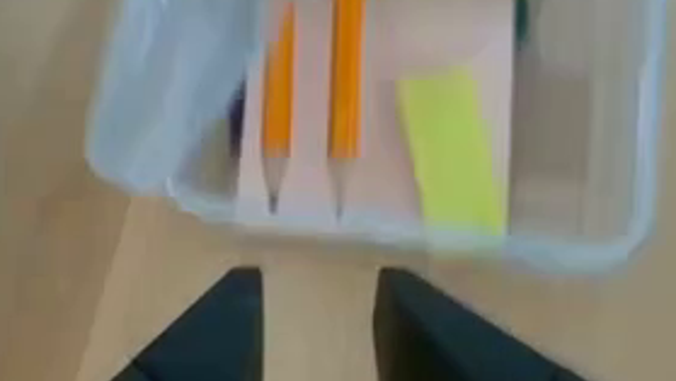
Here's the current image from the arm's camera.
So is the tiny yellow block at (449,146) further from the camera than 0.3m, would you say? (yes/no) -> no
